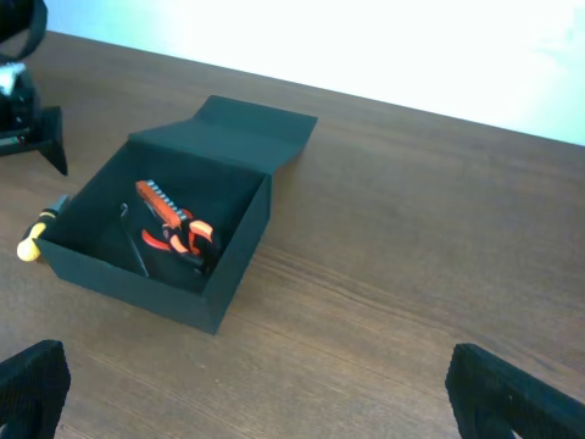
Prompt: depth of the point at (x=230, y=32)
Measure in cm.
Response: 73.2

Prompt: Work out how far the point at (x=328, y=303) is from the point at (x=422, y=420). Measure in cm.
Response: 14.4

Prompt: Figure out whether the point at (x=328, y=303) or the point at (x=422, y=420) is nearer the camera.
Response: point at (x=422, y=420)

